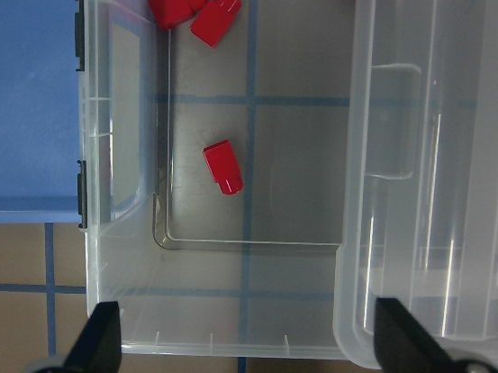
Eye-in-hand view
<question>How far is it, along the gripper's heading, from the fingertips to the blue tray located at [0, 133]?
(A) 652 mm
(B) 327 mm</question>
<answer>B</answer>
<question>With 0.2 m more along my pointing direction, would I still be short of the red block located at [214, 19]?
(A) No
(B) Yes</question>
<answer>B</answer>
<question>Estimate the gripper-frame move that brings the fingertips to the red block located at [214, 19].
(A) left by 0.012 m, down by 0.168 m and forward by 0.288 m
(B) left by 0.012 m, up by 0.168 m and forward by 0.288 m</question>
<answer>B</answer>
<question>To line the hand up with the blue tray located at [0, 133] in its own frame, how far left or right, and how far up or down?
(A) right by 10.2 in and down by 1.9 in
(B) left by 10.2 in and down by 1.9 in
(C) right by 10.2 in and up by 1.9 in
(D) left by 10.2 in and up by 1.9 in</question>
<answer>D</answer>
